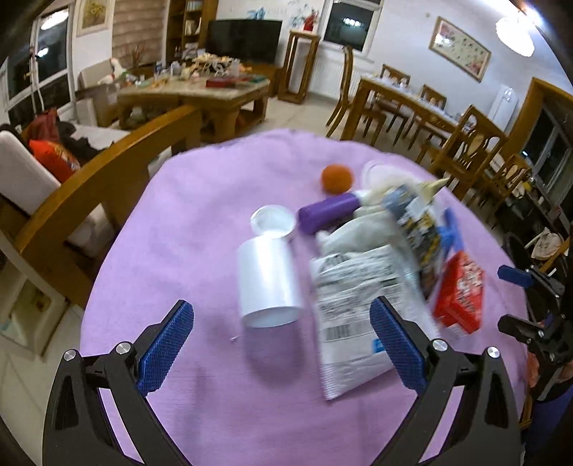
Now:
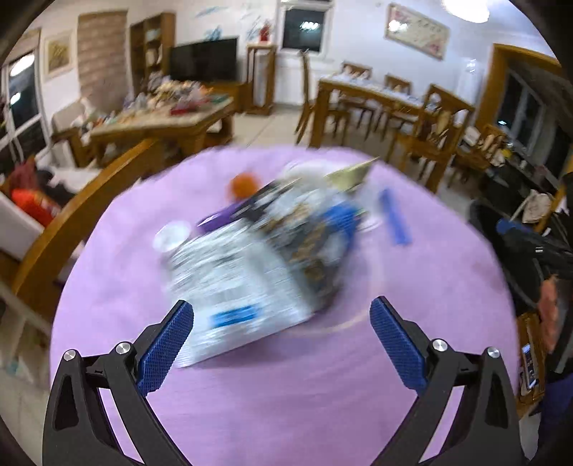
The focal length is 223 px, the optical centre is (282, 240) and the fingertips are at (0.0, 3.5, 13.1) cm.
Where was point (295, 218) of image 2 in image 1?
[424, 225]
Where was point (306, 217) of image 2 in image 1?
[430, 226]
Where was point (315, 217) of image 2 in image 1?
[433, 231]
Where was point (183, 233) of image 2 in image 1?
[285, 217]
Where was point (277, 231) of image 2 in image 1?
[413, 232]
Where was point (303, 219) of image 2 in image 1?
[429, 228]
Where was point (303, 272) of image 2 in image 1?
[420, 275]
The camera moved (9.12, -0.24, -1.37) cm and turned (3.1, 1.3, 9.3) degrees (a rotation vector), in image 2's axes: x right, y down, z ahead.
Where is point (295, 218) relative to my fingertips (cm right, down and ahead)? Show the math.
Match in image 1: (424, 225)
Lens distortion: too large to triangulate
Depth ≈ 16.1 cm
Right of the camera = (x - centre x) * depth / focal length = (295 - 282) * 16.1 / 223 = 0.9 cm
Down from the camera = (y - centre y) * depth / focal length = (218 - 240) * 16.1 / 223 = -1.6 cm
Offset = (right, down, depth) - fingertips = (0.9, -1.6, 16.1) - (0.0, 3.5, 13.1) = (0.9, -5.1, 3.0) cm
Would closing now pinch that exact spot? no
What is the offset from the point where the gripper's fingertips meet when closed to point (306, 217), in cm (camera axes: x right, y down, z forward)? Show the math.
Match in image 1: (430, 226)
Lens distortion: too large to triangulate
Depth ≈ 16.5 cm
Right of the camera = (x - centre x) * depth / focal length = (306 - 282) * 16.5 / 223 = 1.8 cm
Down from the camera = (y - centre y) * depth / focal length = (217 - 240) * 16.5 / 223 = -1.7 cm
Offset = (right, down, depth) - fingertips = (1.8, -1.7, 16.5) - (0.0, 3.5, 13.1) = (1.8, -5.2, 3.4) cm
Would closing now pinch that exact spot? no
